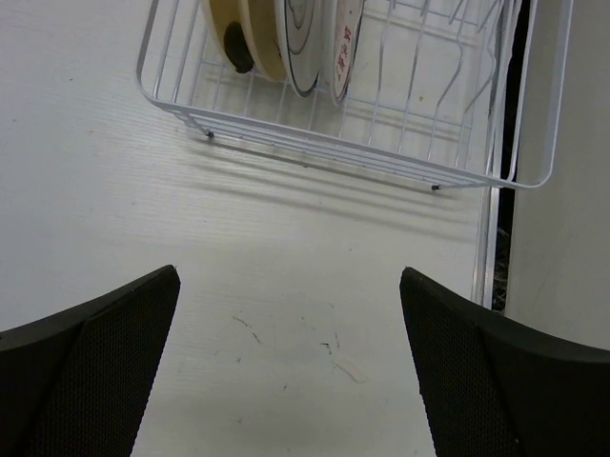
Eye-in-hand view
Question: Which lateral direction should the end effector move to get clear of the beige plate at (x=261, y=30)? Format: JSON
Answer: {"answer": "right"}

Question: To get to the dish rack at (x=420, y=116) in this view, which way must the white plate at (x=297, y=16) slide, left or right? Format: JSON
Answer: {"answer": "right"}

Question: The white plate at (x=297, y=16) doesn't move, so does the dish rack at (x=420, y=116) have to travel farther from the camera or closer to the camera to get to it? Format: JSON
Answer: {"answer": "closer"}

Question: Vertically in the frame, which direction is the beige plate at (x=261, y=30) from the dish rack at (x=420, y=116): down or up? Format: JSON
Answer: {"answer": "up"}

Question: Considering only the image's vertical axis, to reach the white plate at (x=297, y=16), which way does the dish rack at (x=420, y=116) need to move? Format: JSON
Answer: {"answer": "up"}

